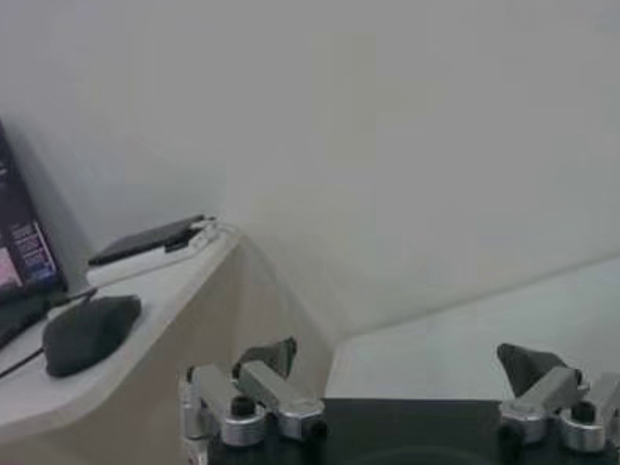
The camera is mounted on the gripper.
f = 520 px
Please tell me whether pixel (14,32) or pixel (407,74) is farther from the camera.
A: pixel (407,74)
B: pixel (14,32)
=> B
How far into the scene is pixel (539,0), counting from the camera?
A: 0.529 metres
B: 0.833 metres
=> A
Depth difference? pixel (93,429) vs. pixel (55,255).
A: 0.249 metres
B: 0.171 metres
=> B
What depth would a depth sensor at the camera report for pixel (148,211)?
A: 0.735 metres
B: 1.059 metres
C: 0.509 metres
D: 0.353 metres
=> A
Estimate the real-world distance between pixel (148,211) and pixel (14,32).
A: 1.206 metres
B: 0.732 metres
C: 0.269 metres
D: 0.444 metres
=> C
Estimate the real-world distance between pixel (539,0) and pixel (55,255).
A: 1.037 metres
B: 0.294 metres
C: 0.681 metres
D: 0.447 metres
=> C
